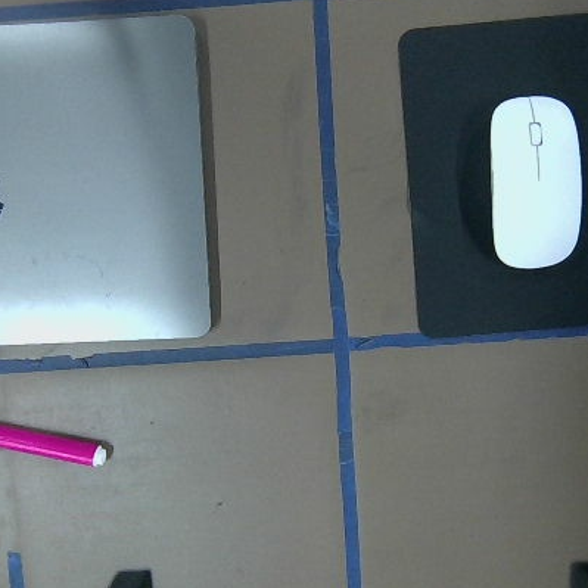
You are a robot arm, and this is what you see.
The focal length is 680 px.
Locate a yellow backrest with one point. no yellow backrest in view
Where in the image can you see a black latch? not in frame
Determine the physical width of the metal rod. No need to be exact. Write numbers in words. no metal rod in view
Point to a mouse. column 534, row 179
